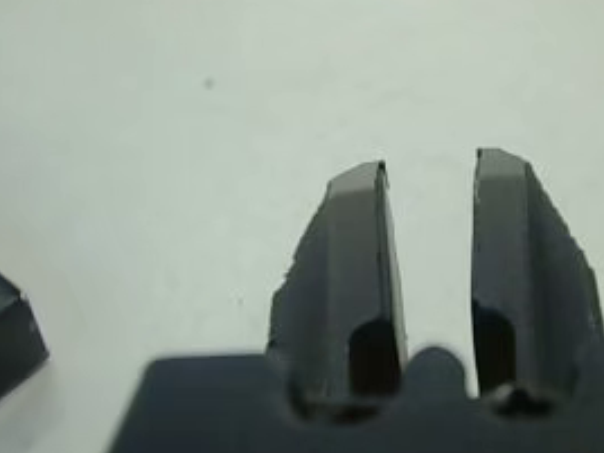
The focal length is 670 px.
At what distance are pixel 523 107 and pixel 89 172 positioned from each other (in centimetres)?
16.6

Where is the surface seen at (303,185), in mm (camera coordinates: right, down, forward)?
(1, -14, 232)

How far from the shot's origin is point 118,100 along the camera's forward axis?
0.258 meters

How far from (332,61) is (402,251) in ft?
0.347

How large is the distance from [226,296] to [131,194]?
0.051 m

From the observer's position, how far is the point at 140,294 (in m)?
0.200

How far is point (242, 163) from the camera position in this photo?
239mm

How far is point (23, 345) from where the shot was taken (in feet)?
0.580

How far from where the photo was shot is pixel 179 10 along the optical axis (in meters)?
0.303

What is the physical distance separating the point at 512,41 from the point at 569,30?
37 mm

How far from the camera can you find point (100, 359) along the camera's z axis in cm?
18.6

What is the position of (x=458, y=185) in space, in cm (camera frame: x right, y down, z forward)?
(5.6, -1.5, 23.5)

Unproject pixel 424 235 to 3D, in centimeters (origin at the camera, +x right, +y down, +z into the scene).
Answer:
(4.0, 0.3, 21.9)

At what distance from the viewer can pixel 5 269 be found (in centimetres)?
20.5

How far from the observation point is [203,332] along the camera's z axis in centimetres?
19.2

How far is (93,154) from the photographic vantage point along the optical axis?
239 mm
